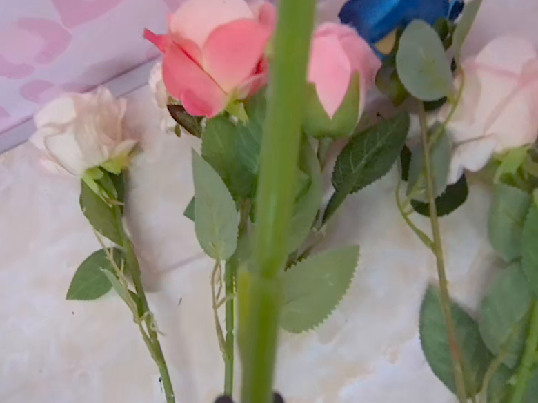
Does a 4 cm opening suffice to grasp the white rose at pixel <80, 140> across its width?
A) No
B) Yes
A)
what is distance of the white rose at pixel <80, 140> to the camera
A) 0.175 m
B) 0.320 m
B)
